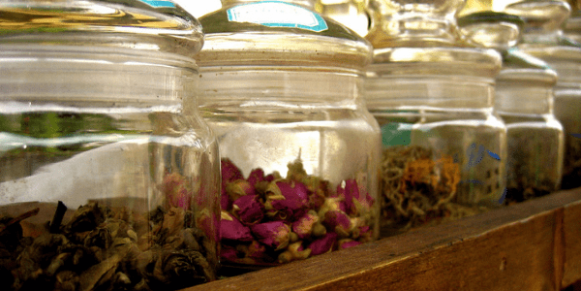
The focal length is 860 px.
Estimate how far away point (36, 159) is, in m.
0.382
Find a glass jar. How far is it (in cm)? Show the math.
Pixel: (522, 108)
Opposite edges: (497, 13), (545, 193)
Apparent size = √((545 - 497)² + (193 - 13)²) = 186 px
Physical size ≈ 15.9 cm
Depth = focal length · physical size / apparent size = 860 · 15.9 / 186 = 73.5 cm
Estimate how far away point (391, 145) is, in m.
0.614
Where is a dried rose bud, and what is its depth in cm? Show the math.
Pixel: (272, 234)
Opposite edges: (250, 228), (289, 238)
Apparent size = √((289 - 250)² + (238 - 228)²) = 40 px
Physical size ≈ 2.2 cm
Depth = focal length · physical size / apparent size = 860 · 2.2 / 40 = 47.3 cm
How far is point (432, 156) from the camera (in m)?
0.606
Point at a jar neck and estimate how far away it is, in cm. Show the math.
Pixel: (278, 88)
Opposite edges: (200, 88), (359, 88)
Apparent size = 359 - 200 = 159 px
Physical size ≈ 9.1 cm
Depth = focal length · physical size / apparent size = 860 · 9.1 / 159 = 49.2 cm
